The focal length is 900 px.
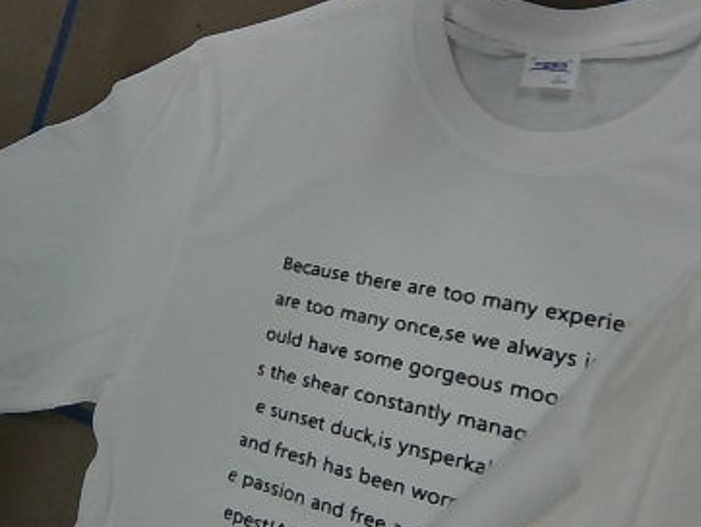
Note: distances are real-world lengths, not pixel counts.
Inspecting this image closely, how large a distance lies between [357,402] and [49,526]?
239 mm

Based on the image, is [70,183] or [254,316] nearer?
[254,316]

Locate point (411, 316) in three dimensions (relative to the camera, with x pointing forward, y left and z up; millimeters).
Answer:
(534, -35, -31)

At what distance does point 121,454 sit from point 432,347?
0.732 feet

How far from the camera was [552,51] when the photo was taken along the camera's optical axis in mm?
526

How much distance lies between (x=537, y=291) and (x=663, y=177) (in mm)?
90

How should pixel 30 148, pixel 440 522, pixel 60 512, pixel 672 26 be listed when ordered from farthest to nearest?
pixel 30 148
pixel 60 512
pixel 672 26
pixel 440 522

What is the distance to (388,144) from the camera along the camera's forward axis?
0.556m

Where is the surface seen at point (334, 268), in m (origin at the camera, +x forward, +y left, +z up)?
(0.556, 0.010, -0.003)

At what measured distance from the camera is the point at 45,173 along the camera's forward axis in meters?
0.649

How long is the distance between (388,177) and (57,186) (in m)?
0.256

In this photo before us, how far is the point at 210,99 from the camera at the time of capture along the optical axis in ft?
1.989

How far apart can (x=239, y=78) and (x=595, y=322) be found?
28.0 cm

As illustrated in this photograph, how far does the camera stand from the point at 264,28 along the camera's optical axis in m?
0.600

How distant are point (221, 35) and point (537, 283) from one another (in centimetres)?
27.5

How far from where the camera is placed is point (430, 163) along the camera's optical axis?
21.43 inches

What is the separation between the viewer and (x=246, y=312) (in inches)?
22.54

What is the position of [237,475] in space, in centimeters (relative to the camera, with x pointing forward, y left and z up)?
(55.8, 7.1, -13.1)

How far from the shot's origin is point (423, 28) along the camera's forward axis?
0.558 meters

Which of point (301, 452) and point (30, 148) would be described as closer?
point (301, 452)

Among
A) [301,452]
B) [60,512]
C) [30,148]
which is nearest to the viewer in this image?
[301,452]

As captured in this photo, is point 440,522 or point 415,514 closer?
point 440,522

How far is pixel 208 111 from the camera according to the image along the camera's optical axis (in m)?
0.605
